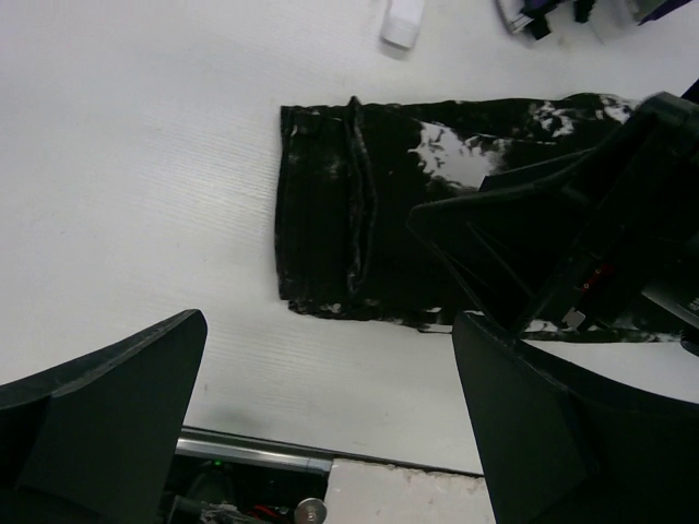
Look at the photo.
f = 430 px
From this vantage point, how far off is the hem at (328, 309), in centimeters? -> The depth is 33.3 cm.
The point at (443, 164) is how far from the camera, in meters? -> About 0.366 m from the camera.
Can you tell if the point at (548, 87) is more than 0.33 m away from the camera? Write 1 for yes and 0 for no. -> 1
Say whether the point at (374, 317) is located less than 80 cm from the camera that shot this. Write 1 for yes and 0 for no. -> 1
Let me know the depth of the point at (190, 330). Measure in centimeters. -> 13.6 cm or so.
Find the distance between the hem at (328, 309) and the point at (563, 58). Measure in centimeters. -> The distance is about 34.6 cm.
